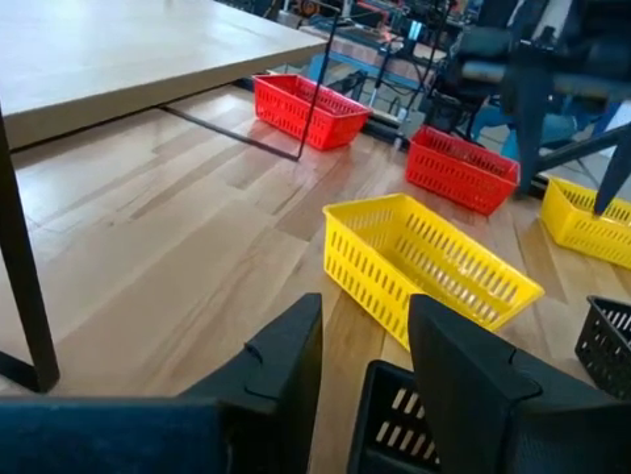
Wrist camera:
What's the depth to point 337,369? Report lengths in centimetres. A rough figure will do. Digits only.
28
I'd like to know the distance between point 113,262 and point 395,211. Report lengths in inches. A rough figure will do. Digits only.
9
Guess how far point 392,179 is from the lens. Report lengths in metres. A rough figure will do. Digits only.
0.58
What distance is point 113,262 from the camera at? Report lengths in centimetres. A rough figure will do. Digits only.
31
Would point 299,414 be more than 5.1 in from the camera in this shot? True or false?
False
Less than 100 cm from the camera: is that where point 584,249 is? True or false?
True
